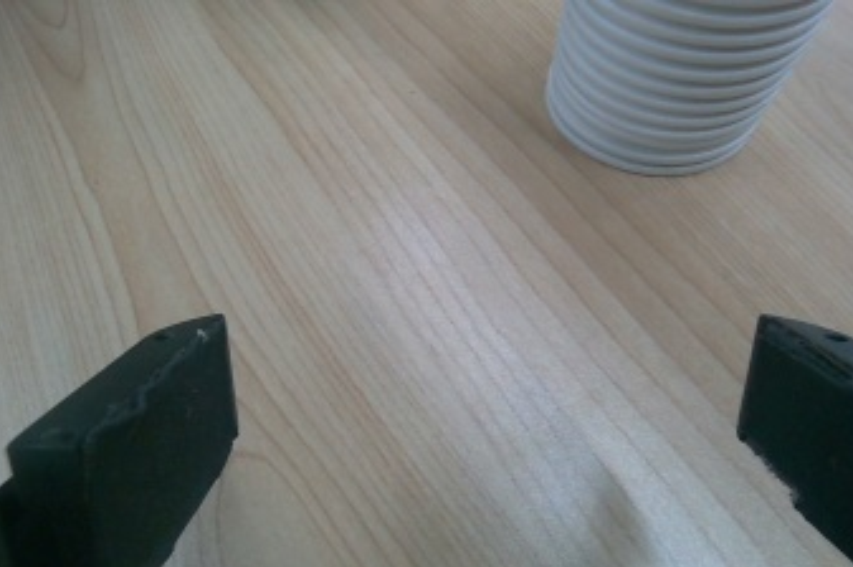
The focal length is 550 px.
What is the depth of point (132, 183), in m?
0.185
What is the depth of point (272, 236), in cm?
17.2
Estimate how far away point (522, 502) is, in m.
0.131
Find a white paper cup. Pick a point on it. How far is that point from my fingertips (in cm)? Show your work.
Where the fingertips would meet: at (480, 335), depth ≈ 11.2 cm
White paper cup: at (672, 69), depth ≈ 14.7 cm
Ahead = object depth − fingertip depth = 14.7 − 11.2 = 3.5 cm
Right of the fingertips ≈ 5.4 cm
Down from the fingertips ≈ -6.9 cm
Total distance = √(ahead² + right² + down²) = √(3.5² + 5.4² + (-6.9)²) = 9.4 cm
